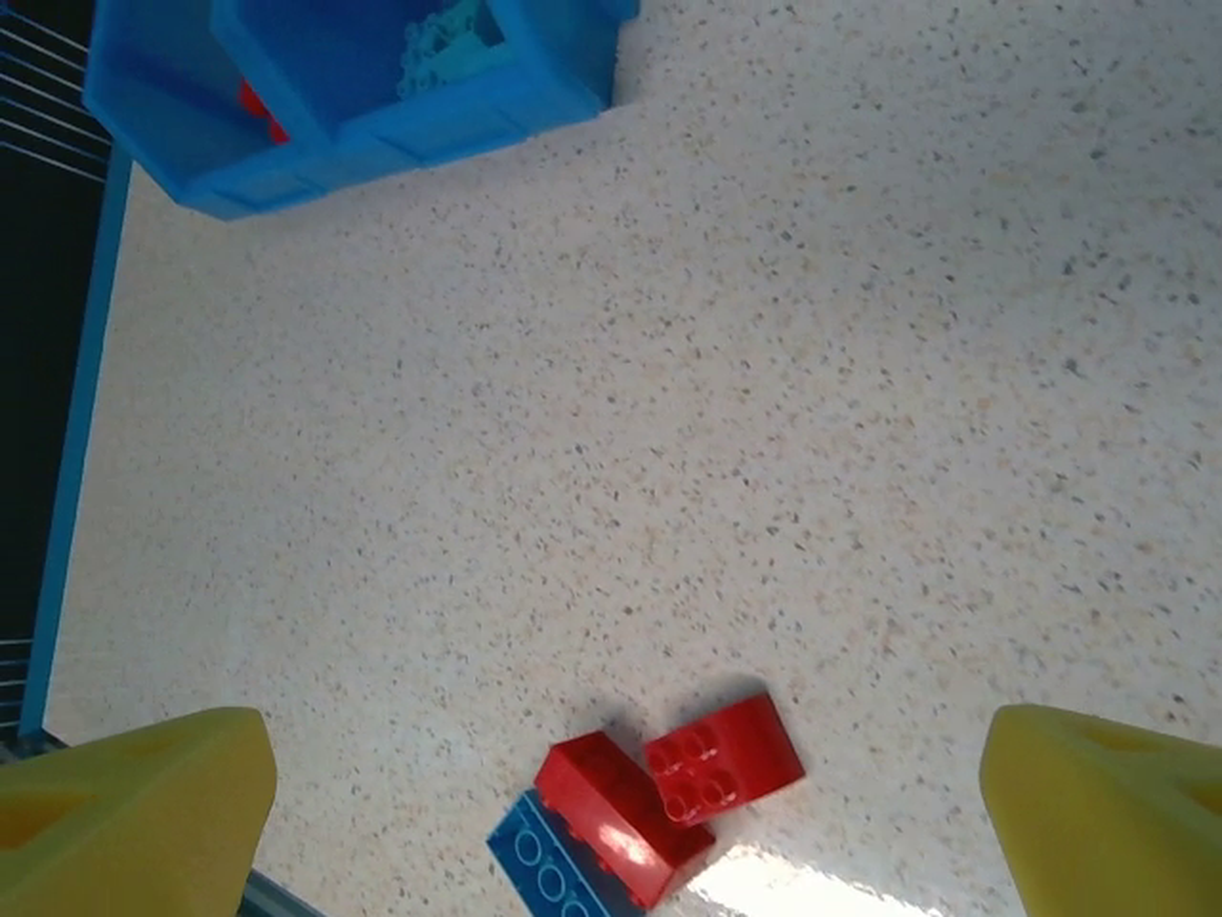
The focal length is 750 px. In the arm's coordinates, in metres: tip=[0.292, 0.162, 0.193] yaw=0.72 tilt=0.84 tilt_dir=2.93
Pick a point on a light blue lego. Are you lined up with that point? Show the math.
Light blue lego: at (554, 870)
Going straight down, the gripper lands at: (932, 655)
Error right in the picture ≈ -0.141 m
Error up in the picture ≈ -0.085 m
Picture right, in the arm's axes = (cos(yaw), sin(yaw)) = (cos(0.72), sin(0.72)) = (0.752, 0.659)
Picture up, in the arm's axes = (-sin(yaw), cos(yaw)) = (-0.659, 0.752)
Move = error right × picture right + error up × picture up = -0.141 × (0.752, 0.659) + (-0.085) × (-0.659, 0.752) = (-0.050, -0.157) m
New position = tip + move = (0.292, 0.162) + (-0.050, -0.157) = (0.242, 0.005) m
Length of the move = √((-0.050)² + (-0.157)²) = 0.165 m
Lined up (within 0.02 m)? 0.165 ≥ 0.02, so no
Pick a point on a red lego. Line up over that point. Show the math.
Red lego: at (728, 759)
Going straight down, the gripper lands at: (932, 655)
Error right in the picture ≈ -0.066 m
Error up in the picture ≈ -0.036 m
Picture right, in the arm's axes = (cos(yaw), sin(yaw)) = (cos(0.72), sin(0.72)) = (0.752, 0.659)
Picture up, in the arm's axes = (-sin(yaw), cos(yaw)) = (-0.659, 0.752)
Move = error right × picture right + error up × picture up = -0.066 × (0.752, 0.659) + (-0.036) × (-0.659, 0.752) = (-0.026, -0.071) m
New position = tip + move = (0.292, 0.162) + (-0.026, -0.071) = (0.266, 0.091) m
Length of the move = √((-0.026)² + (-0.071)²) = 0.076 m
Lined up before moving (within 0.02 m)? 0.076 ≥ 0.02, so no
